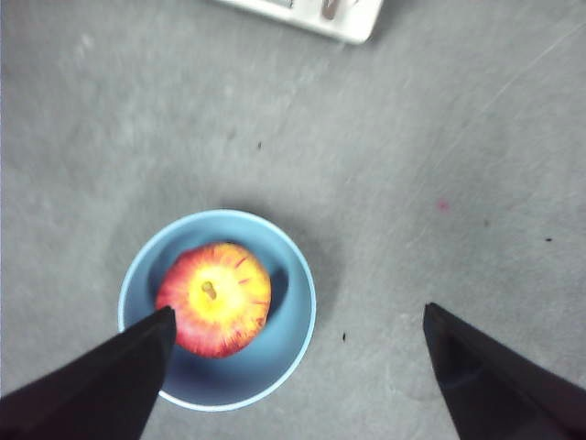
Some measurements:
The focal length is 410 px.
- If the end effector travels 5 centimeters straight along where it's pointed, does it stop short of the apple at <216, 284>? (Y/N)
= Y
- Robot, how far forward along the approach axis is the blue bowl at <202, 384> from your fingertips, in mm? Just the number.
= 99
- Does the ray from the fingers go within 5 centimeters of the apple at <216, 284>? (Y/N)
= N
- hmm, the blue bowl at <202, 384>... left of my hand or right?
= left
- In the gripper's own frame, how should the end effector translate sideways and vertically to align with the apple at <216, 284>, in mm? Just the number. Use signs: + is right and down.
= [-51, 55]
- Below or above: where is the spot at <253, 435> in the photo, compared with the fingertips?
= below
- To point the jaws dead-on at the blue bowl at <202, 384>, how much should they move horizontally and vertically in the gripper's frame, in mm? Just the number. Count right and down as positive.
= [-61, 117]
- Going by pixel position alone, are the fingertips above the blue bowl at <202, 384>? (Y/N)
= Y
